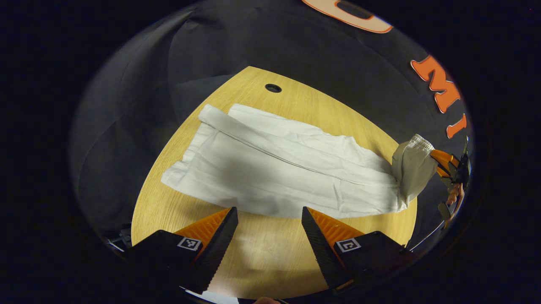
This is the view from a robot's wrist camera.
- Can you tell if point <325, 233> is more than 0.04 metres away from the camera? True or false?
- true
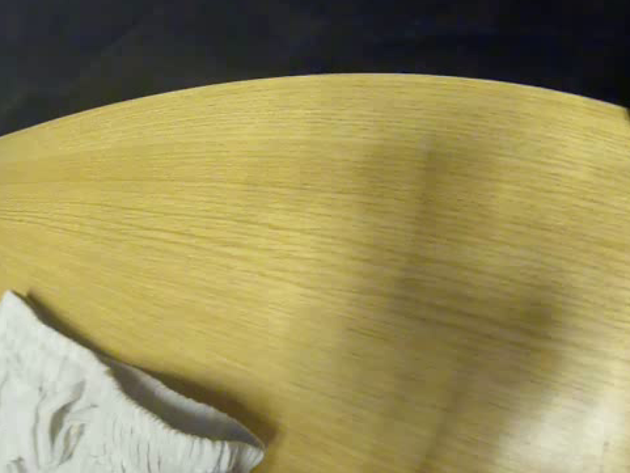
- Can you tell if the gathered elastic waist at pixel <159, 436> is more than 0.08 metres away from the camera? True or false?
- true
